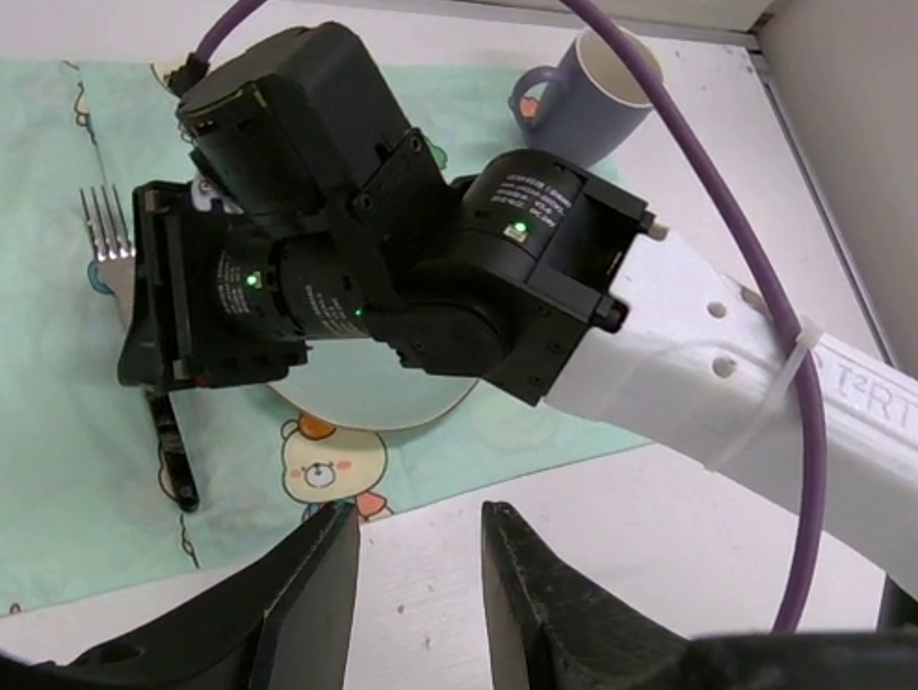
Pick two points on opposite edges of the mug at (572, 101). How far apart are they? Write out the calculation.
Actual size: about 8.5 cm
Endpoints: (545, 65), (610, 151)
Size in the image = sqrt((610 - 545)^2 + (151 - 65)^2) = 108 px
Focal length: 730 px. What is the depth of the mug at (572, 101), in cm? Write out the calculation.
Distance = focal length * actual size / size in the image = 730 * 8.5 / 108 = 57.5 cm
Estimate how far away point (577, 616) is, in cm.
8.5
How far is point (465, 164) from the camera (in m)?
0.601
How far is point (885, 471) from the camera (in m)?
0.245
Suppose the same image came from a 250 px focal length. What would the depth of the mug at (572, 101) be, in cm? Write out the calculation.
Distance = focal length * actual size / size in the image = 250 * 8.5 / 108 = 19.7 cm
